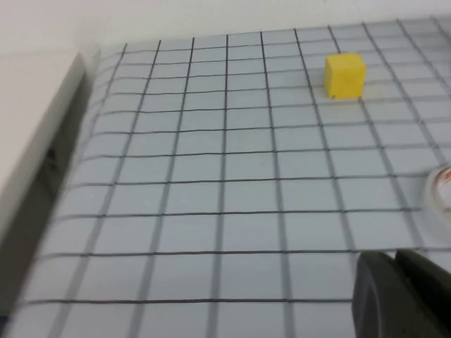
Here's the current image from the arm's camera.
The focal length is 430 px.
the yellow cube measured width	0.04 meters.
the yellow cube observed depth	0.45 meters.
